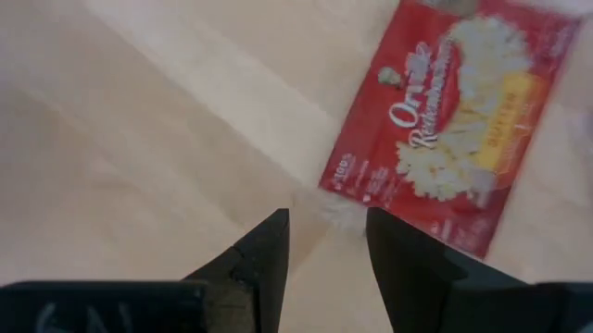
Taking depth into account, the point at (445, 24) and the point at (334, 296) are 0.180 meters apart.
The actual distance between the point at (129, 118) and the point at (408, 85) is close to 0.187 meters.
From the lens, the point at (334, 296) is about 0.182 meters away.
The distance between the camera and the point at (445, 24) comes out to 0.183 meters.
